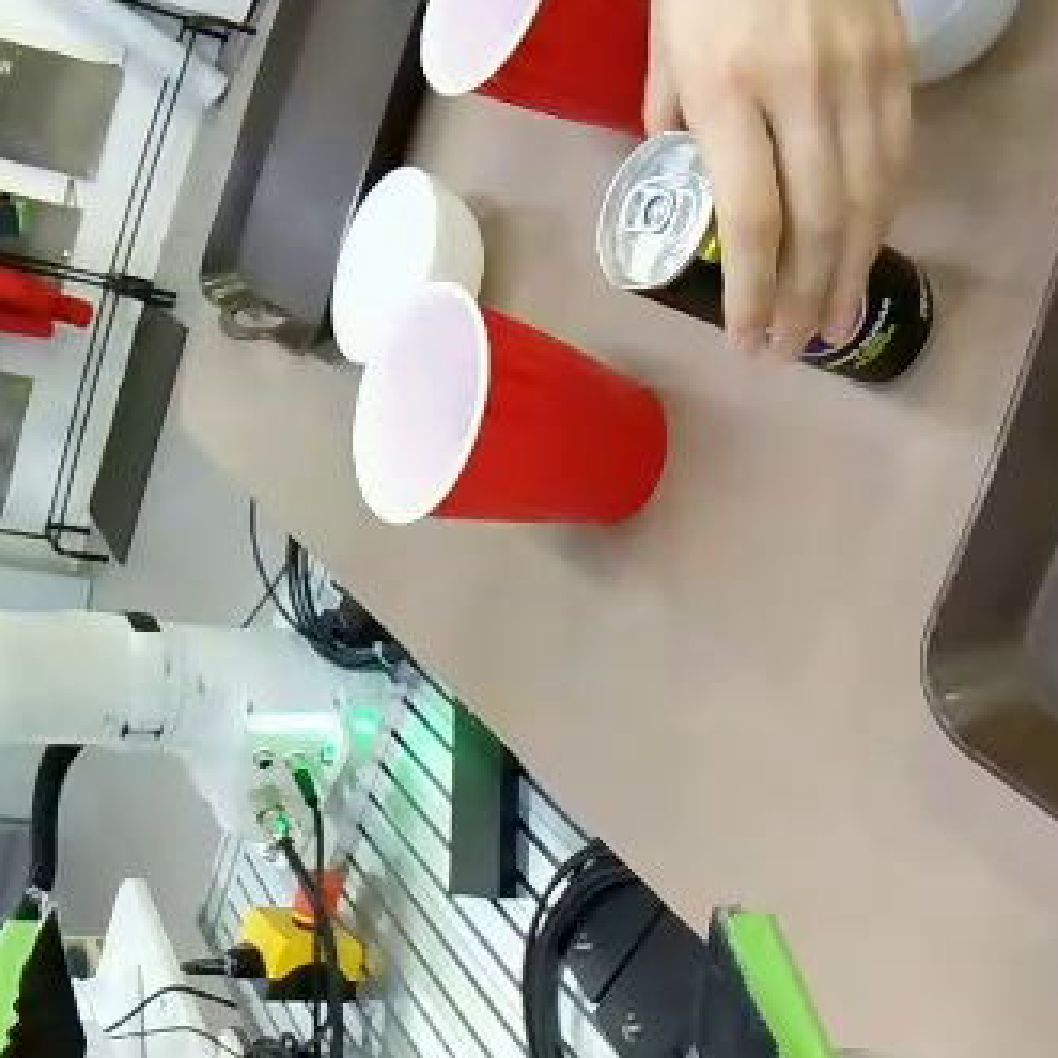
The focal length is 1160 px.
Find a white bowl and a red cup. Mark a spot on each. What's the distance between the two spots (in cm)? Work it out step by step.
White bowl: pixel (408, 242), depth ≈ 59.6 cm
Red cup: pixel (488, 421), depth ≈ 41.9 cm
Gap across the image ≈ 12.7 cm
Depth gap = 59.6 - 41.9 = 17.7 cm
Straight-line distance = sqrt(gap across the image^2 + depth gap^2) = sqrt(12.7^2 + 17.7^2) = 21.8 cm
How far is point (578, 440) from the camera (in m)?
0.450
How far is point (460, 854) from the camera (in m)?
0.792
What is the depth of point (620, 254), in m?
0.339
